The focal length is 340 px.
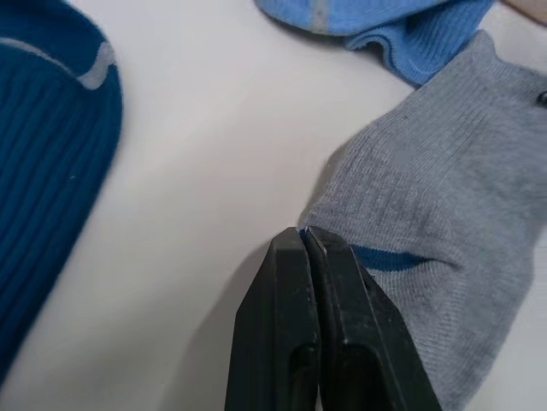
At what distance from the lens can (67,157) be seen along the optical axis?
9.2 cm

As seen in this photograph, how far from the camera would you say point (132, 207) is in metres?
0.096

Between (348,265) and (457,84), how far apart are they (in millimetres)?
125

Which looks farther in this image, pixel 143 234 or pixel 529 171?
pixel 529 171

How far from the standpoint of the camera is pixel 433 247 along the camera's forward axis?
3.92 inches

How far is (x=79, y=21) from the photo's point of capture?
0.344 feet

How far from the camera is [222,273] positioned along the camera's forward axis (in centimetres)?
9.7

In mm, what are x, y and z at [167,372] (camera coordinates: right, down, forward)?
(-27, 42, 84)

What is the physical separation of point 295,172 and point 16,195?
0.260 feet

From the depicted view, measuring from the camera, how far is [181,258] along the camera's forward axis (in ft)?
0.313

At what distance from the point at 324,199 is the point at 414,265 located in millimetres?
33

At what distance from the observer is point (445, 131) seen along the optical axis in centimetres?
13.3

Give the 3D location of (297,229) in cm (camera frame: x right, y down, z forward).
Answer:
(0.7, 0.7, 9.9)

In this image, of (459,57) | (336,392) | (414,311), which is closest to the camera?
(336,392)

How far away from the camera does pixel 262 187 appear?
11.1 centimetres

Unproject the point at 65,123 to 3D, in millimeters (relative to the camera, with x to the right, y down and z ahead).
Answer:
(-59, -23, 94)

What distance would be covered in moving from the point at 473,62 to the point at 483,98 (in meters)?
0.022

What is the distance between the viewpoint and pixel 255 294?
0.221 ft

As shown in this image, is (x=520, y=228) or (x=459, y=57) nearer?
(x=520, y=228)

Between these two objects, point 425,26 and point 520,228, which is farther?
point 425,26

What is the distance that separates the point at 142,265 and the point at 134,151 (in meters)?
0.036

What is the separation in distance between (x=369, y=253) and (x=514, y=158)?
0.278ft

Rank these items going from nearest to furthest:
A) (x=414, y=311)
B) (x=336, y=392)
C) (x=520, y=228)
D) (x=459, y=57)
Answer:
(x=336, y=392) < (x=414, y=311) < (x=520, y=228) < (x=459, y=57)
